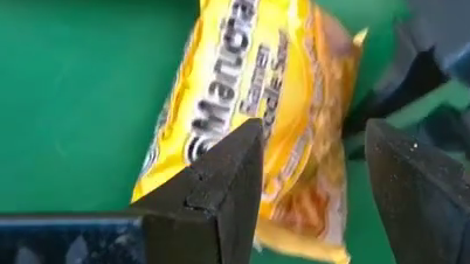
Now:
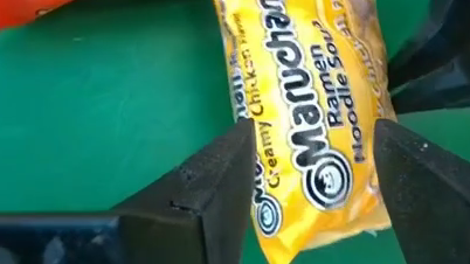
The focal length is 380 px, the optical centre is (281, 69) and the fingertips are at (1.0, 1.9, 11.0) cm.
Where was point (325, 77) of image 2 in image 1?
[259, 74]
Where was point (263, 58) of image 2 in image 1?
[211, 34]
